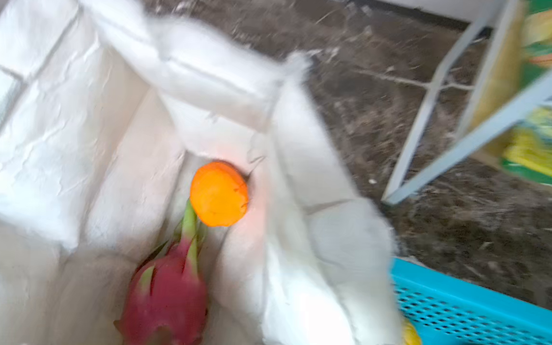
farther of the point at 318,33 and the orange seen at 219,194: point at 318,33
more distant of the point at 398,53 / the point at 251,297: point at 398,53
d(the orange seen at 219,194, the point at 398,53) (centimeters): 32.2
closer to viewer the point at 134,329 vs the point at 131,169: point at 134,329
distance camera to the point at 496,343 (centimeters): 35.0
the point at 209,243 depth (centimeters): 37.7
